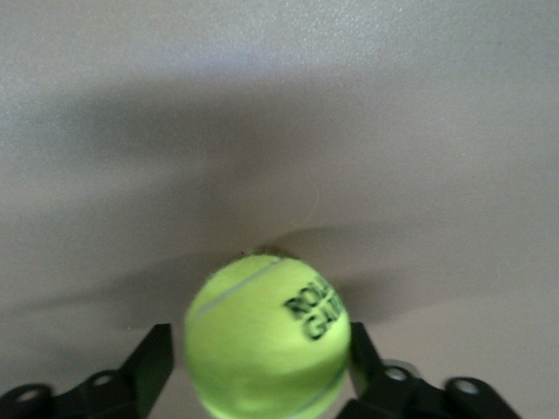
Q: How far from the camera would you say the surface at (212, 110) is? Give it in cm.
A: 13.6 cm.
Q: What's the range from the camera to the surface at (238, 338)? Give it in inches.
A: 4.6 in.
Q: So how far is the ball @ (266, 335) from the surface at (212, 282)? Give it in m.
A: 0.034 m.
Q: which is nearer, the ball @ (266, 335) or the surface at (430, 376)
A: The ball @ (266, 335).
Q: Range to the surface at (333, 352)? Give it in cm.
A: 12.3 cm.
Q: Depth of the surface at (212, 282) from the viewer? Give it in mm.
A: 137 mm.
